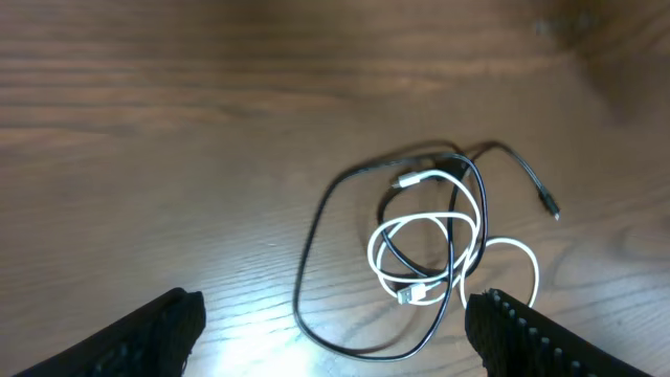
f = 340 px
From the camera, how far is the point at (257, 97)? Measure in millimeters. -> Roughly 270 millimeters.
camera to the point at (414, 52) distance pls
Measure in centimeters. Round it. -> Maybe 30 centimeters.
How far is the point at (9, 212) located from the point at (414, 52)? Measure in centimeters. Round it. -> Best guess: 33 centimeters.
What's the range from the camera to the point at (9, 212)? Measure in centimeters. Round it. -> The depth is 23 centimeters.
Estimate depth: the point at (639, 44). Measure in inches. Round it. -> I'd say 14 inches.
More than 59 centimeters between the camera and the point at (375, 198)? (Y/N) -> N.
